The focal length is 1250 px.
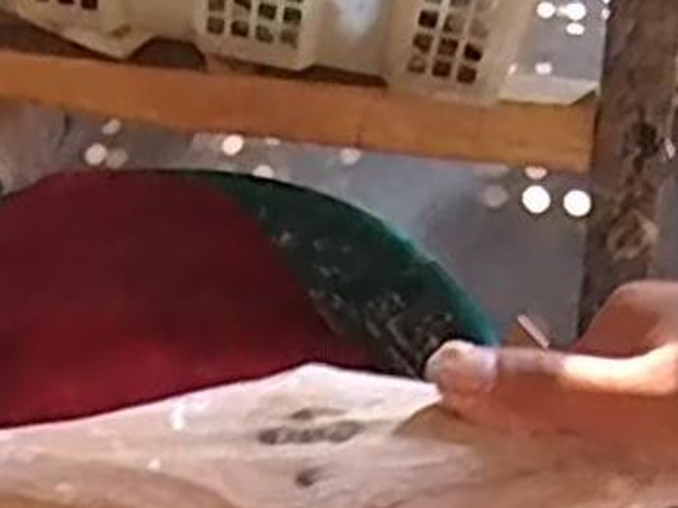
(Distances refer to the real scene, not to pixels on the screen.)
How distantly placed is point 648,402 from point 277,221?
589mm

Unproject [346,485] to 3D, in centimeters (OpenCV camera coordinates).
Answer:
(0.2, 5.9, 32.0)

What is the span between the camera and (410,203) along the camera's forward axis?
113.8 centimetres

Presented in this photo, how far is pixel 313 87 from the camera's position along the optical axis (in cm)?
80.0

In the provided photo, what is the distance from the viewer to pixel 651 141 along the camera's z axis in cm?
77.2

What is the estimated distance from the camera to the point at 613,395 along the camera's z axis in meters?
0.32

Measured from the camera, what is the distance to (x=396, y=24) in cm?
74.6

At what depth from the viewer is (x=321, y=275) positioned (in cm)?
88.2

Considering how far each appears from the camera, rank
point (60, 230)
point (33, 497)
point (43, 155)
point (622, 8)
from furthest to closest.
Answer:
1. point (43, 155)
2. point (60, 230)
3. point (622, 8)
4. point (33, 497)

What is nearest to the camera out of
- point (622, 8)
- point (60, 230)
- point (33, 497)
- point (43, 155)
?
point (33, 497)

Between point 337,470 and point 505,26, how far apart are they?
46.1cm

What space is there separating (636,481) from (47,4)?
1.804 feet

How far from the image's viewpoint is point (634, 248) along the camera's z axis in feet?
2.66

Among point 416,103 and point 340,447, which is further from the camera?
point 416,103

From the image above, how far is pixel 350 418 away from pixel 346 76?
1.558 feet

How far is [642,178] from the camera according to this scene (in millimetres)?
788

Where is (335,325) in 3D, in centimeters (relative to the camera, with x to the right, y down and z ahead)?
(-0.3, 5.1, 88.8)

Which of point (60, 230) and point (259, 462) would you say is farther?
point (60, 230)

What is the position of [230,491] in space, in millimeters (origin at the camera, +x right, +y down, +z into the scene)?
(-28, 61, 319)

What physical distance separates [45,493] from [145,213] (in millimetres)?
551

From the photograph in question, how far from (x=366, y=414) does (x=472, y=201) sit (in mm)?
819

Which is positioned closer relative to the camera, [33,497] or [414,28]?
[33,497]

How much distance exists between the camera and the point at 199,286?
866mm
